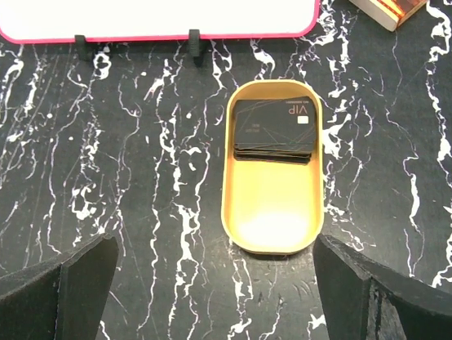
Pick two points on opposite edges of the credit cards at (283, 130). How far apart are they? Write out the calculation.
Physical span ≈ 8.8 cm
Edges: (234, 130), (315, 130)
Span in the image = 315 - 234 = 81 px
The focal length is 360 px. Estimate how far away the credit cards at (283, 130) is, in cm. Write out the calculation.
Distance = focal length * physical span / span in the image = 360 * 8.8 / 81 = 39.1 cm
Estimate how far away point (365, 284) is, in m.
0.093
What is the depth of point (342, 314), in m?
0.113
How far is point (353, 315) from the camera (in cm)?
10.2
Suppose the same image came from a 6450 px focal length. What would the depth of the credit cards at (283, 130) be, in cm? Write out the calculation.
Distance = focal length * physical span / span in the image = 6450 * 8.8 / 81 = 700.7 cm
